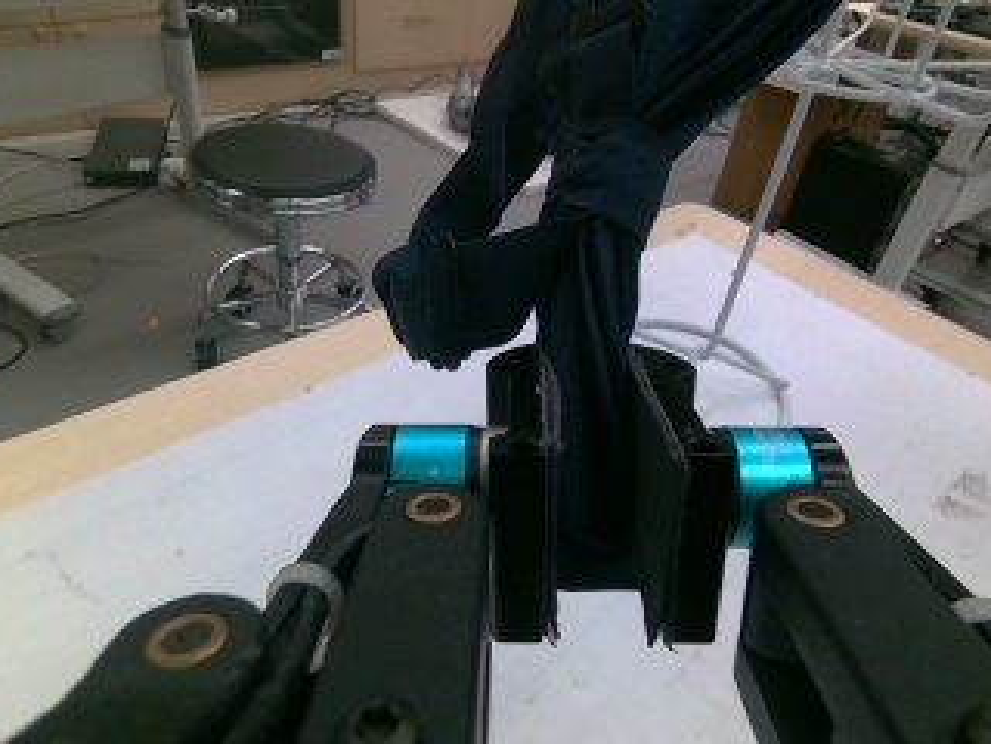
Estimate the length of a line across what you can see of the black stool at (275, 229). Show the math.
True size: about 41.8 cm
Edges: (266, 331), (285, 124)
Apparent size = sqrt((285 - 266)^2 + (331 - 124)^2) = 208 px
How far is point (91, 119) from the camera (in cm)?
213.5
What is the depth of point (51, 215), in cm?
173.5
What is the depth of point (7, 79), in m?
1.41
